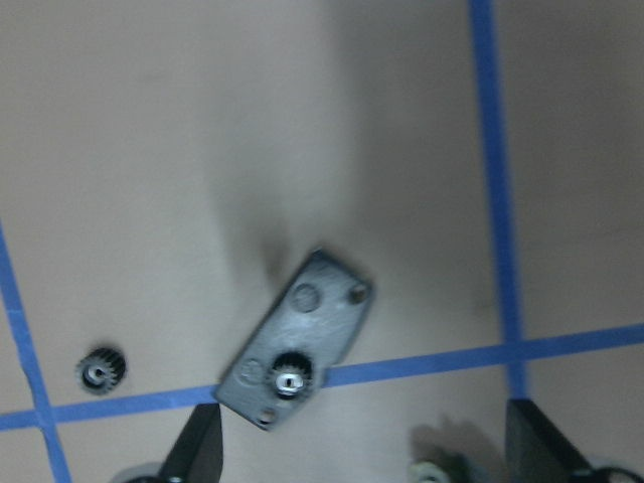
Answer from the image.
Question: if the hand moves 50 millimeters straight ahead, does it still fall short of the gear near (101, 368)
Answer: Yep.

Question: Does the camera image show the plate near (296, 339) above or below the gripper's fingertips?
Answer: Above.

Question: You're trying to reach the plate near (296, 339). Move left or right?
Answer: left

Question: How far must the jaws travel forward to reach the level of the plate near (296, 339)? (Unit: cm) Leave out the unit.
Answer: 8.2

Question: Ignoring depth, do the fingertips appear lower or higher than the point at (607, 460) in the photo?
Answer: Higher.

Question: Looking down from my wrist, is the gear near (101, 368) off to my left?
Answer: Yep.

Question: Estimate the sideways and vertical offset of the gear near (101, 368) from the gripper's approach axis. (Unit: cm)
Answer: 13.5 to the left, 2.2 down

